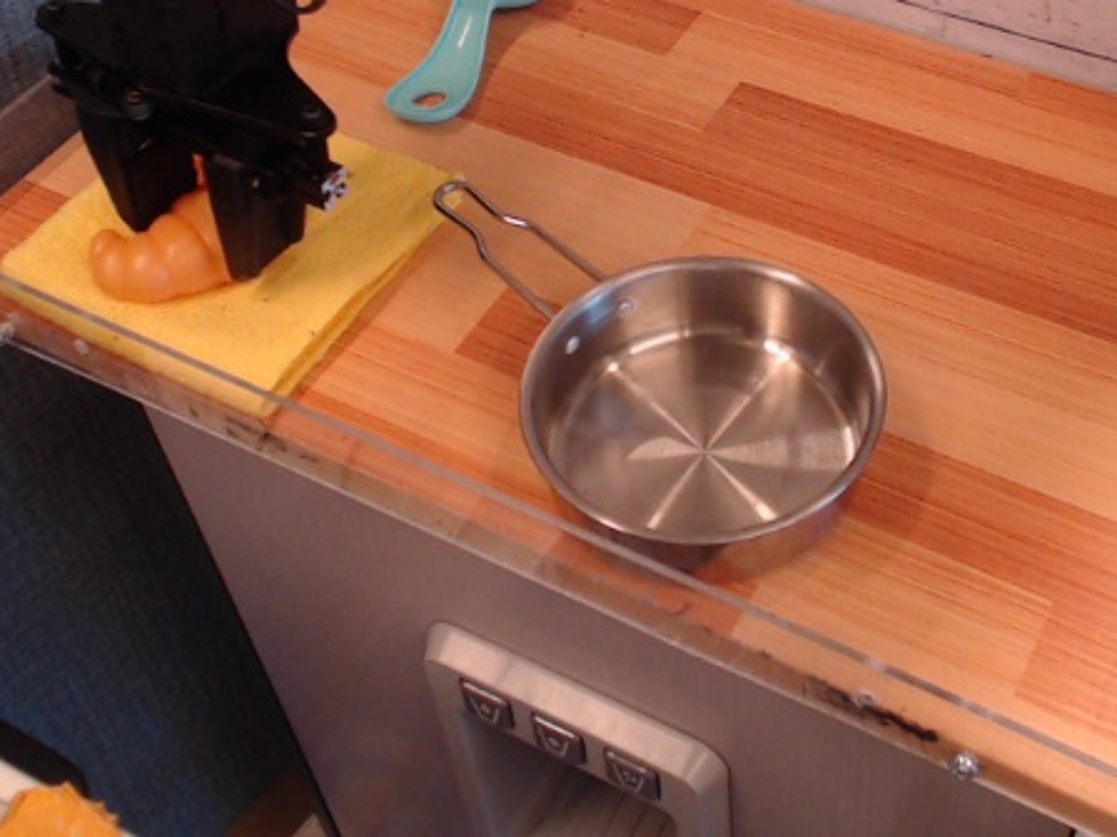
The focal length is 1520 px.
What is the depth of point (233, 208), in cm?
43.1
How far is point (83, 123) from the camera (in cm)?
44.3
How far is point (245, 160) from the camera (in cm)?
42.0
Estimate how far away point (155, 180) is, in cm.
46.6
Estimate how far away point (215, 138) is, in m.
0.431
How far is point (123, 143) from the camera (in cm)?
44.7
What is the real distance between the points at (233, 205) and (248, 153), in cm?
1.8
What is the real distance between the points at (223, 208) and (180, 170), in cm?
5.1
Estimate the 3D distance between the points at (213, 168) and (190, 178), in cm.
6.2
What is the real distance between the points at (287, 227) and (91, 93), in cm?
6.8
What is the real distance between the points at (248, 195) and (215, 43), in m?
0.043
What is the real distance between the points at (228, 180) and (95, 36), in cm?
5.9
